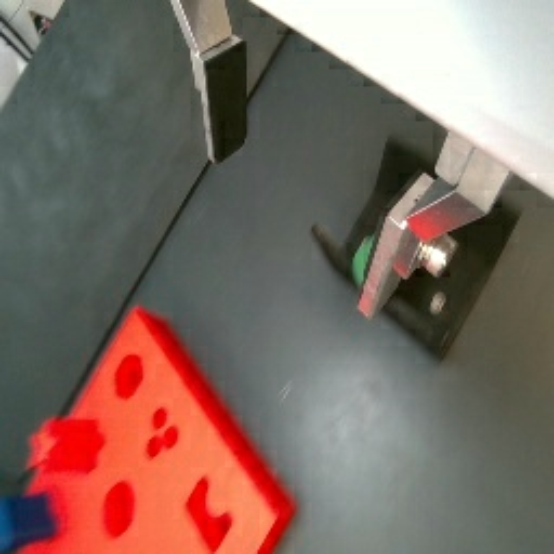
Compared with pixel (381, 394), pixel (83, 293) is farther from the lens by 13.2 centimetres.
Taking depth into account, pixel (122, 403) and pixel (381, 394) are 26.1 centimetres apart.
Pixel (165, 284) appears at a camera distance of 43.6 centimetres.
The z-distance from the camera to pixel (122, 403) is 35.4 centimetres.
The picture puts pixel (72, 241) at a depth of 42.1 centimetres.
